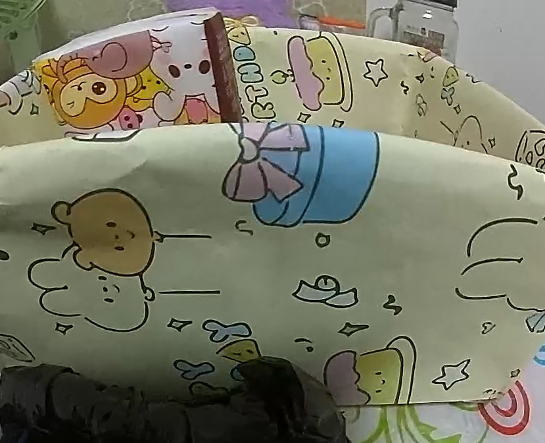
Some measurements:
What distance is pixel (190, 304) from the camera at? 3.7 in
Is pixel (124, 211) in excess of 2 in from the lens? Yes
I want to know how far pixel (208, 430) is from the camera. 3.3 in
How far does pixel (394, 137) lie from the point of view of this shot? 3.0 in
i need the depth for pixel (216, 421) 3.4 in
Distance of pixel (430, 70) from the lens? 7.7 in
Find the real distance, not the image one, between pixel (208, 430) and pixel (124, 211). 2.1 in
